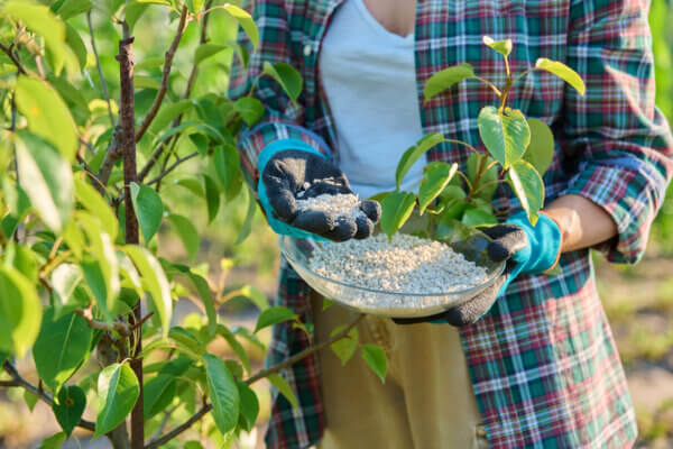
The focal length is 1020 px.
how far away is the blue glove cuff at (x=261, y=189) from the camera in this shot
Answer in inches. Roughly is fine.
About 47 in.
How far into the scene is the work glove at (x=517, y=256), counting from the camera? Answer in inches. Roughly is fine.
About 44 in.
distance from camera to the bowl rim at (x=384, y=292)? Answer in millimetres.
About 1051 mm.
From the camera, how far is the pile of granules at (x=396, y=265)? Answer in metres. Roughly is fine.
About 1.17 m.
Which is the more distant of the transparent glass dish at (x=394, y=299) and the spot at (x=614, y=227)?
The spot at (x=614, y=227).
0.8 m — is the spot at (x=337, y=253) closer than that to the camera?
Nope.
